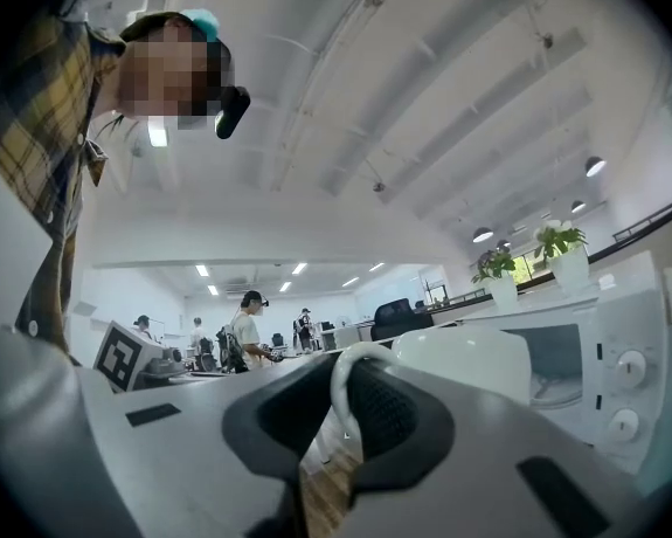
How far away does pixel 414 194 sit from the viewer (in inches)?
150.14

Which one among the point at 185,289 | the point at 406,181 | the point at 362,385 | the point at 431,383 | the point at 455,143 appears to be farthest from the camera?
the point at 185,289

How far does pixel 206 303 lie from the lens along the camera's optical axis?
4.592 m

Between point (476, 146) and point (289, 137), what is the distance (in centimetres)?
346.1

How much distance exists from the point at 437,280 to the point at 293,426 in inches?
230.38

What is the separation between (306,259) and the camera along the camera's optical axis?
9.944 feet

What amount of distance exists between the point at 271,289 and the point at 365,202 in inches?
146.36

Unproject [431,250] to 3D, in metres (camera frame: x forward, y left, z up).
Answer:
(4.608, -2.737, 0.527)

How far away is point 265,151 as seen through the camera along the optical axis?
2181 millimetres

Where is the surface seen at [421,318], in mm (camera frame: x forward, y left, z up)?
(1154, -611, -359)

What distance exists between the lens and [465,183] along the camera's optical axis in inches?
129.74

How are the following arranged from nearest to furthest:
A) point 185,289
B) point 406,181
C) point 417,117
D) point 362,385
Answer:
point 362,385 → point 417,117 → point 406,181 → point 185,289

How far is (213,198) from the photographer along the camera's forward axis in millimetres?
2513

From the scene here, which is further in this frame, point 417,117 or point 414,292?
point 414,292

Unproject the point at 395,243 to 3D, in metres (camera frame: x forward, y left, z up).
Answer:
(4.053, -1.428, 0.609)

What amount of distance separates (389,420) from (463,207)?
17.812ft

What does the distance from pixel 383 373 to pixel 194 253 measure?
3.045 metres

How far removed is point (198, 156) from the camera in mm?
1956

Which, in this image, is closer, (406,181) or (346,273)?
(406,181)

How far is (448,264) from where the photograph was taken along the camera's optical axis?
4863 mm

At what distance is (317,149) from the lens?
247.7 centimetres

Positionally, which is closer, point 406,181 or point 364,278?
point 406,181

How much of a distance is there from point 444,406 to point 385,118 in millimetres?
3181
